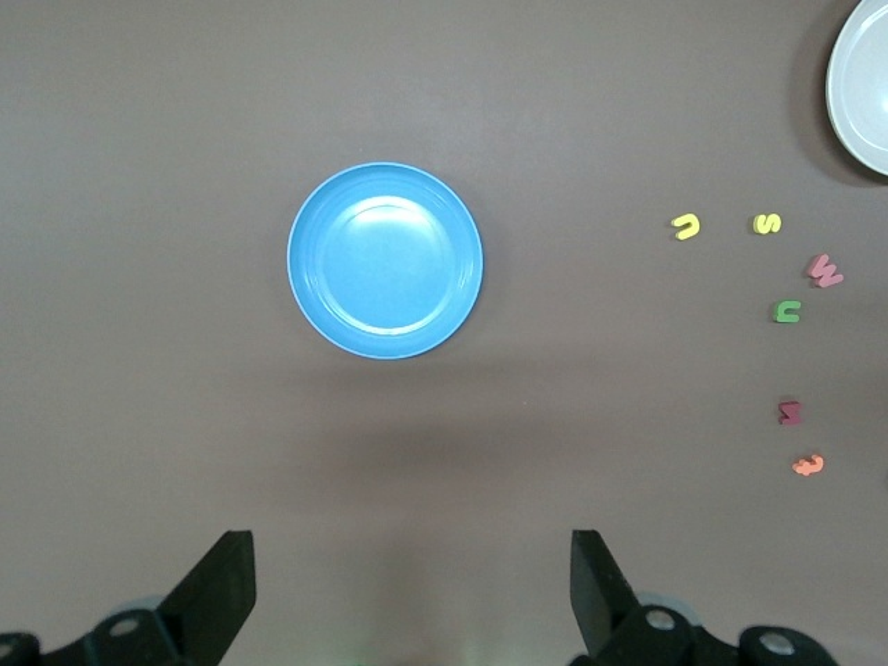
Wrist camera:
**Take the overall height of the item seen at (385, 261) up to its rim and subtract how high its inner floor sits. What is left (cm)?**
1.8

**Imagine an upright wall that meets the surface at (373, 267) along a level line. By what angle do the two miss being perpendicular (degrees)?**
2

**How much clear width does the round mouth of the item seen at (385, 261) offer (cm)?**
18.5

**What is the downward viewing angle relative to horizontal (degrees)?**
80

